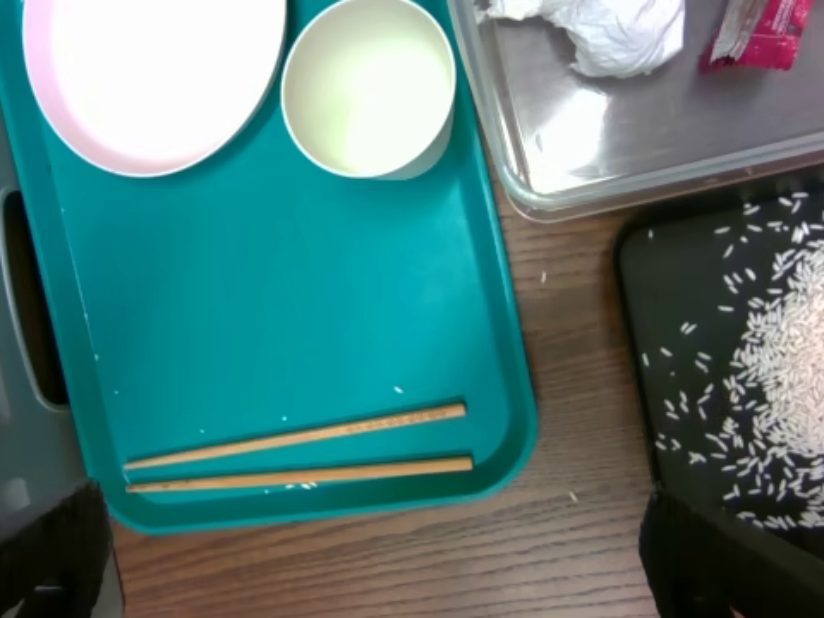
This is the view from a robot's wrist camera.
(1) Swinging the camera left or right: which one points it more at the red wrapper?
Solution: Right
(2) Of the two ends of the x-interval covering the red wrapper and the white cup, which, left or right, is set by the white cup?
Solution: Left
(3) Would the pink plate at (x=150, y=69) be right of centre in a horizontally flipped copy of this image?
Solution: Yes
